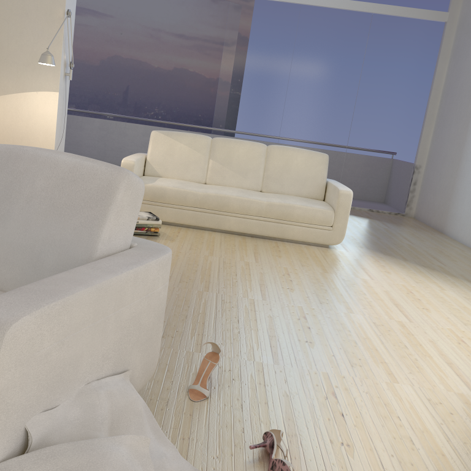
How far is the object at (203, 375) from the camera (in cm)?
215.1
